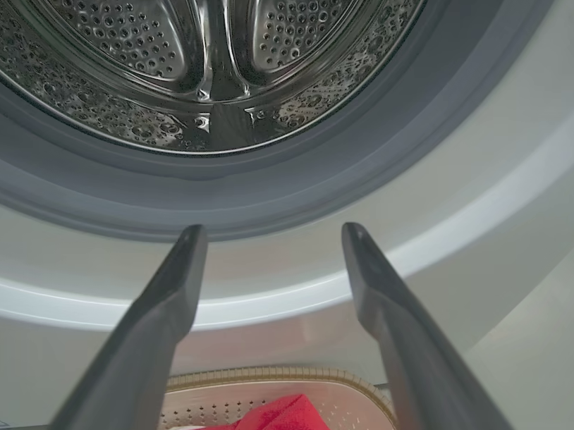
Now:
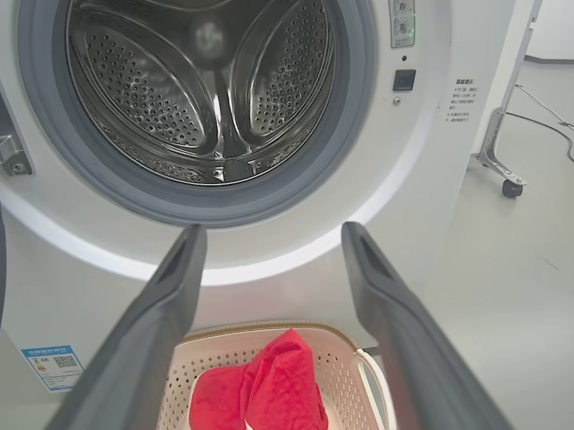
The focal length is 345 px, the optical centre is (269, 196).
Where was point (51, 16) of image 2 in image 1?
out of view
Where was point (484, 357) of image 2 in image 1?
[517, 379]
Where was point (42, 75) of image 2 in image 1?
out of view
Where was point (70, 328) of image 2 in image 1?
out of view
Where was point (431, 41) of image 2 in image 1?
out of view
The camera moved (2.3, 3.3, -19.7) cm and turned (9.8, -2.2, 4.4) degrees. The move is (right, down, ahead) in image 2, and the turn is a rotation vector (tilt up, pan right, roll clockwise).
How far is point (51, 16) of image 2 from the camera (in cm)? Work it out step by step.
In image 1: out of view, so can't triangulate
Estimated depth ≈ 27.5 cm
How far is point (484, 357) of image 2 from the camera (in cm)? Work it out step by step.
In image 1: (517, 379)
Lens distortion: too large to triangulate
Estimated depth ≈ 66.7 cm
